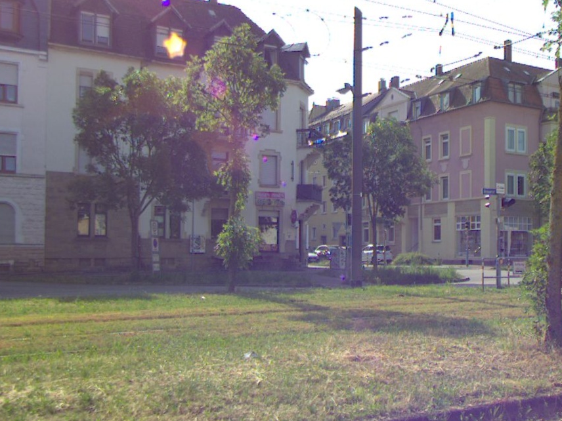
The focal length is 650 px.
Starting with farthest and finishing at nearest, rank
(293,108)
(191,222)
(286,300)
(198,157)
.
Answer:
1. (293,108)
2. (191,222)
3. (198,157)
4. (286,300)

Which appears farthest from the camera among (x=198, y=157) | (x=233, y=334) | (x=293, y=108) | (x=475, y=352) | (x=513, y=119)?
(x=513, y=119)

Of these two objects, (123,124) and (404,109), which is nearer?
(123,124)

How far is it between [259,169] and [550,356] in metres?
34.8

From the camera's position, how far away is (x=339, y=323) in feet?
33.4

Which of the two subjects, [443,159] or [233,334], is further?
[443,159]

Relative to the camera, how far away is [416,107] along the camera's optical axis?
2282 inches

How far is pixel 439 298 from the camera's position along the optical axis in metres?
14.2

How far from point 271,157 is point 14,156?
15.0m

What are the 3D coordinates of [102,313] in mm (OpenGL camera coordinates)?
(-3131, -1748, -11525)

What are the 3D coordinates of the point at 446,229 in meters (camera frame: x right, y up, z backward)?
(13.92, -1.53, -53.70)

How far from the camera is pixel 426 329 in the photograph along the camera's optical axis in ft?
30.1

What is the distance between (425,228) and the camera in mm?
56063

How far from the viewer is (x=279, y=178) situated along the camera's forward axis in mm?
41613

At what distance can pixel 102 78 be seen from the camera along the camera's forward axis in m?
29.5

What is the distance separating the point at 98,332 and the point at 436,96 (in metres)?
50.3

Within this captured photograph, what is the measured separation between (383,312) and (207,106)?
9293 mm

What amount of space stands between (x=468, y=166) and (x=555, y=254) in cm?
4574

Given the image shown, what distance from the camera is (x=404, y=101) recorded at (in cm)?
5931

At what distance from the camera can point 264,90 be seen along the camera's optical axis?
17243 mm

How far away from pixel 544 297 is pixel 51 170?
31921 mm

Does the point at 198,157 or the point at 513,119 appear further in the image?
the point at 513,119

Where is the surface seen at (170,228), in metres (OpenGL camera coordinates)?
(-7.35, -1.19, -43.84)
